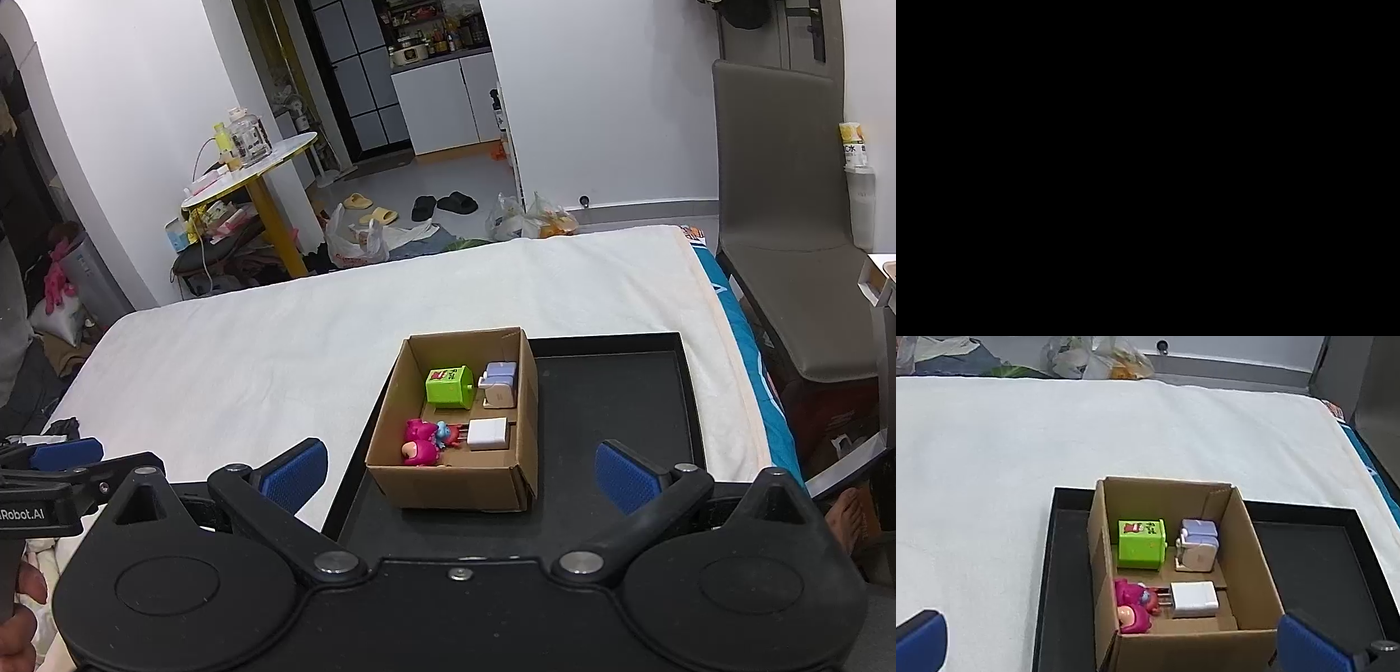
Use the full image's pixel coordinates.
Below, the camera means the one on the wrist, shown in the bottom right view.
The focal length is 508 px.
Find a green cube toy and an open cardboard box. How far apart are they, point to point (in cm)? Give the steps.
Green cube toy: at (1140, 543), depth ≈ 52.0 cm
Open cardboard box: at (1188, 655), depth ≈ 40.1 cm
Gap across the image ≈ 9.0 cm
Depth gap = 52.0 − 40.1 = 11.9 cm
Distance = √(gap across the image² + depth gap²) = √(9.0² + 11.9²) = 14.9 cm
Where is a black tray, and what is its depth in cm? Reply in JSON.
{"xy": [1317, 543], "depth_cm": 62.4}
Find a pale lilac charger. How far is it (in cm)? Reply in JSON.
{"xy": [1194, 600], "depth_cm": 50.7}
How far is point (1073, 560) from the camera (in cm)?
56.0
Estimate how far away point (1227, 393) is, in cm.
88.3
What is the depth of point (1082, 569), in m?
0.553
